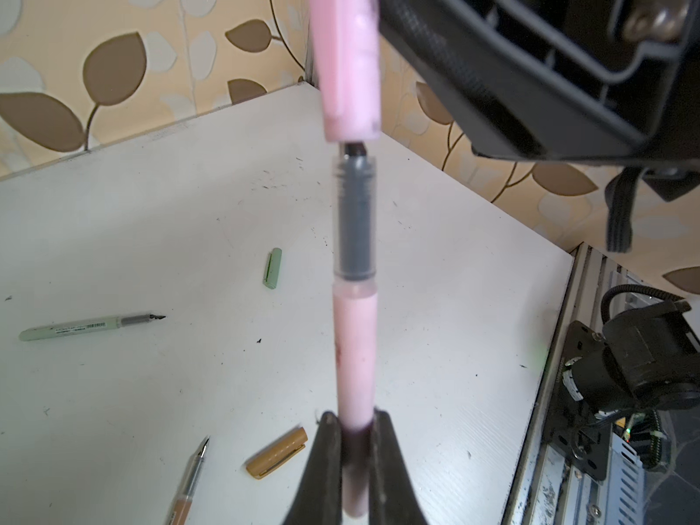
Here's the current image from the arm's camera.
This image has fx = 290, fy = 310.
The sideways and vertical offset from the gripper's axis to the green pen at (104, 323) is 267 millimeters to the left and 106 millimeters down.
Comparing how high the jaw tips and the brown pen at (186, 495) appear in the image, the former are higher.
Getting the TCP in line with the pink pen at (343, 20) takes 2 millimeters to the left and 101 millimeters up.
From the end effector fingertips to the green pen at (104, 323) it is 342 millimeters.
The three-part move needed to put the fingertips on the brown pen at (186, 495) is 144 millimeters to the left, 188 millimeters down and 75 millimeters forward.
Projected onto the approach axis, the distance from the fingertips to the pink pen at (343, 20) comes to 5 millimeters.
